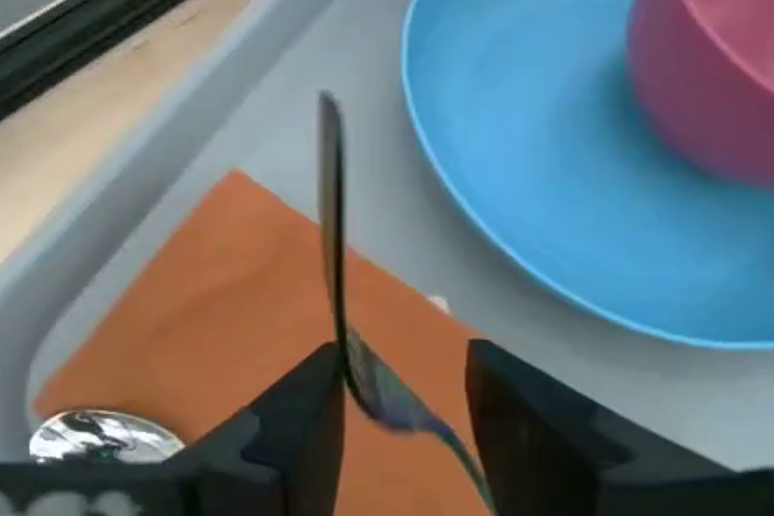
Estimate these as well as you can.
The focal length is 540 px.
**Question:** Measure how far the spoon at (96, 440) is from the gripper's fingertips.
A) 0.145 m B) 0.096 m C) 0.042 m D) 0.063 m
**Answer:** A

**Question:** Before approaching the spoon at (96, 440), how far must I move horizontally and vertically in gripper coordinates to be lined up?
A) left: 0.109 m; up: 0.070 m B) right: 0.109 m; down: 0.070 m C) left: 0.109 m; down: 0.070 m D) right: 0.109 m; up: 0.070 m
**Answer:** C

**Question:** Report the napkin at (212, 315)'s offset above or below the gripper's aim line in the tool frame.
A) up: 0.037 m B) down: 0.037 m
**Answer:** B

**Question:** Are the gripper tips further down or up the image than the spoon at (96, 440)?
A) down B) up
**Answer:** B

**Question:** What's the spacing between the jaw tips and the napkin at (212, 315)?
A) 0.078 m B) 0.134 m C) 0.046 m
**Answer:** B

